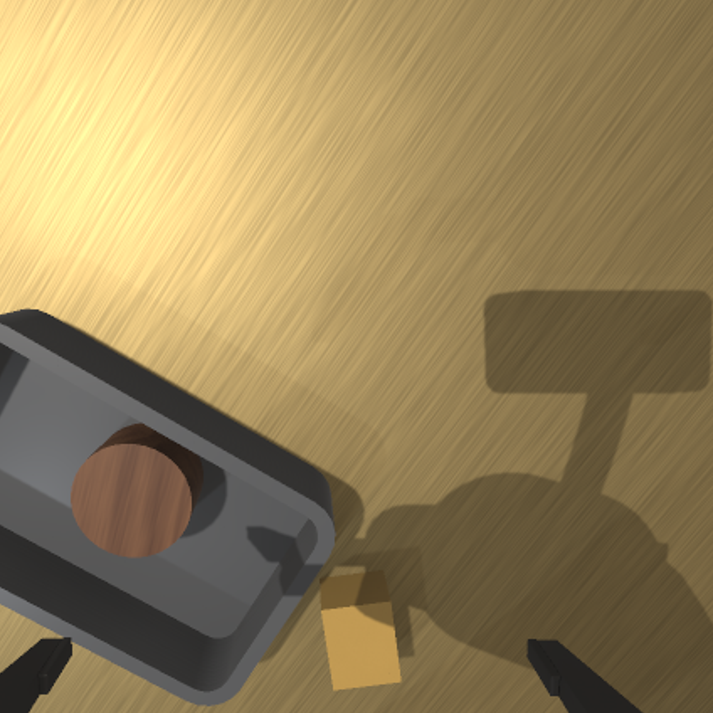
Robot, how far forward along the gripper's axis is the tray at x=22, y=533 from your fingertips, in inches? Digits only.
4.3
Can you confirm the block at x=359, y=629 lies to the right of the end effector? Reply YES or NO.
YES
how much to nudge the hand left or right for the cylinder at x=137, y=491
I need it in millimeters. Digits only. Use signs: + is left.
59
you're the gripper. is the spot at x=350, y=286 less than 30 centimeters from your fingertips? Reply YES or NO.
YES
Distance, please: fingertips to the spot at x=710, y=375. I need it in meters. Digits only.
0.201
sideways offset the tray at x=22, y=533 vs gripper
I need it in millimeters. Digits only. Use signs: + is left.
115
